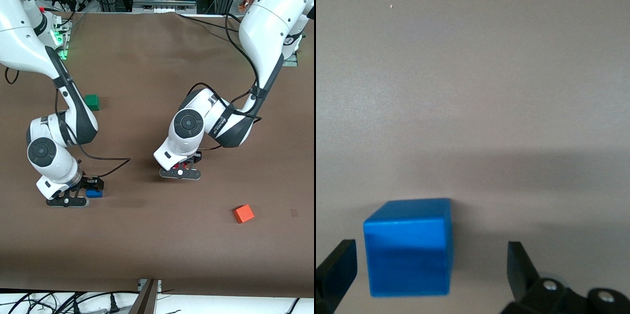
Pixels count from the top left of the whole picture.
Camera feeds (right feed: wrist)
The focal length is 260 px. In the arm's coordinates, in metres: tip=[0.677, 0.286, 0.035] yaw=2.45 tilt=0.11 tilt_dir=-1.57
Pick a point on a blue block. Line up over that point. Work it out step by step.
Blue block: at (409, 246)
Spot straight below the gripper: (434, 248)
Gap right in the picture ≈ -0.014 m
Gap up in the picture ≈ 0.004 m
Picture right, in the arm's axes = (cos(yaw), sin(yaw)) = (cos(2.45), sin(2.45)) = (-0.770, 0.638)
Picture up, in the arm's axes = (-sin(yaw), cos(yaw)) = (-0.638, -0.770)
Move = gap right × picture right + gap up × picture up = -0.014 × (-0.770, 0.638) + 0.004 × (-0.638, -0.770) = (0.008, -0.012) m
New position = tip + move = (0.677, 0.286) + (0.008, -0.012) = (0.685, 0.274) m
Length of the move = √(0.008² + (-0.012)²) = 0.014 m
Lined up already (within 0.02 m)? 0.014 < 0.02, so yes
